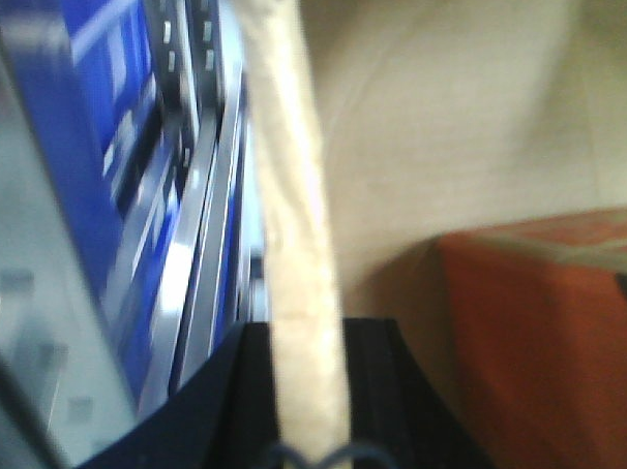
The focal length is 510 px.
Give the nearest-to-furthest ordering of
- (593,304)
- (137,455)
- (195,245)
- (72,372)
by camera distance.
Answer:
(137,455), (593,304), (72,372), (195,245)

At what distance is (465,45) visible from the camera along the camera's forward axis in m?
0.24

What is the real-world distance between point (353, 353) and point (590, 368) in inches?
4.09

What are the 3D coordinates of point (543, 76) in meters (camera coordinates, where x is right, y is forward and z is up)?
(0.112, 0.250, 0.077)

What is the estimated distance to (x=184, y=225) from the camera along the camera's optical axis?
0.57 meters

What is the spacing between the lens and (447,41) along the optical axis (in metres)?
0.24

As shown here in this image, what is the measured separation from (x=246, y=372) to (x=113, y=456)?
2.8 centimetres

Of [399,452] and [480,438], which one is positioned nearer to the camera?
[399,452]

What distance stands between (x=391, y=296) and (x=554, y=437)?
0.09 meters

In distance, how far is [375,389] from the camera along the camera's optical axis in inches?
3.27

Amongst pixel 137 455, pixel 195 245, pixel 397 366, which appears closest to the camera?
pixel 137 455

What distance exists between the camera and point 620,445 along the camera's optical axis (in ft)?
0.51

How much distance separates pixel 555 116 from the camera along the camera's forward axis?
0.830 feet

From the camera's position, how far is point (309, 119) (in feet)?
0.25

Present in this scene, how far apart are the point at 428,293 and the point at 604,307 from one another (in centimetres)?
11.6

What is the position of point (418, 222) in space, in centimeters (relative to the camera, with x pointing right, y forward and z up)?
(5.2, 25.3, 0.6)

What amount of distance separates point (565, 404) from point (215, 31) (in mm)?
866

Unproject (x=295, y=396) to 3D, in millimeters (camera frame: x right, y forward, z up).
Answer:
(-3, 74, -23)

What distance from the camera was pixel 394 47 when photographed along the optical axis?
0.799ft

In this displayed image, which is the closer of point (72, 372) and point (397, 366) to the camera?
point (397, 366)

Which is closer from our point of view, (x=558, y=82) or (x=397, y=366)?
(x=397, y=366)

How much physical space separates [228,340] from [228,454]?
2.9cm

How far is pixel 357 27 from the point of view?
243 mm
